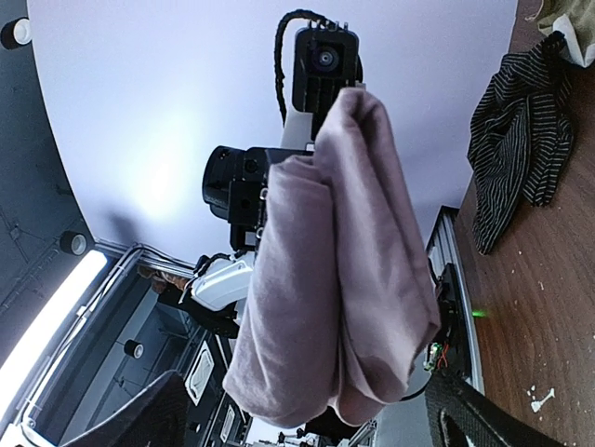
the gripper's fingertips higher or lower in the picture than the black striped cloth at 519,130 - Lower
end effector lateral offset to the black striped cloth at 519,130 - Right by 20.5 centimetres
